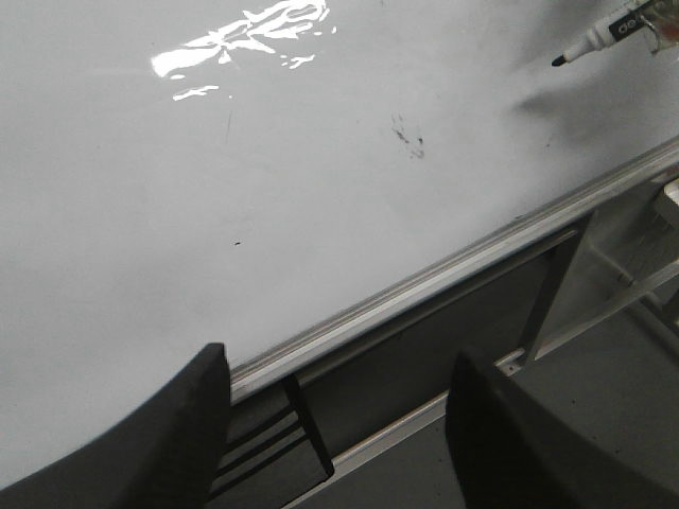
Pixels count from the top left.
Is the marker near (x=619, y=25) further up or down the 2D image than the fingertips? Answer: Up
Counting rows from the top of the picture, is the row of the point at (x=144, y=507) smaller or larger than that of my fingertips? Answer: Larger
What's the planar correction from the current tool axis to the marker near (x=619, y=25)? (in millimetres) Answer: Right by 138 millimetres / up by 76 millimetres
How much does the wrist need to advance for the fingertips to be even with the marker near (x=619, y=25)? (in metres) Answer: 0.175 metres
